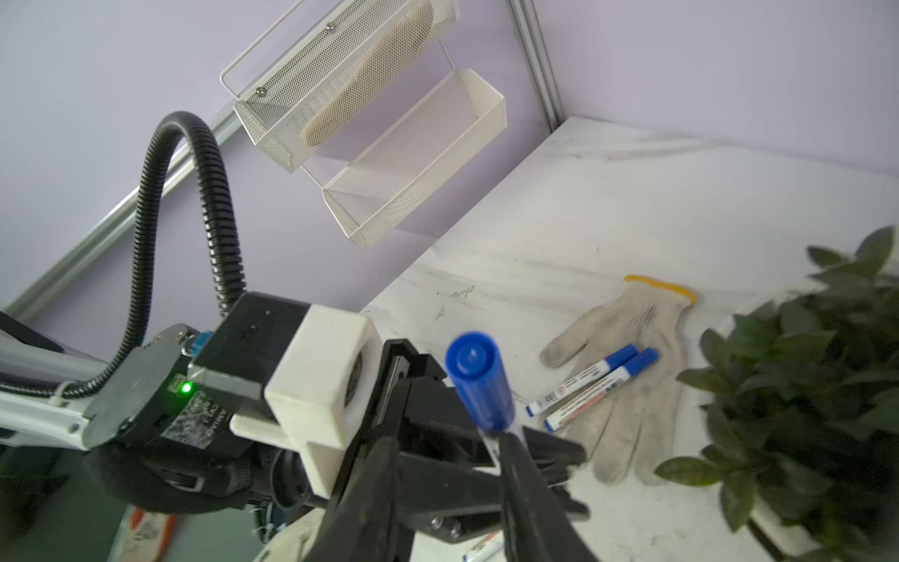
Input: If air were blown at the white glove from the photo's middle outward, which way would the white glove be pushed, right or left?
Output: right
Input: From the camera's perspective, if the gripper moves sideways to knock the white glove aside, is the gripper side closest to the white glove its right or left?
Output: right
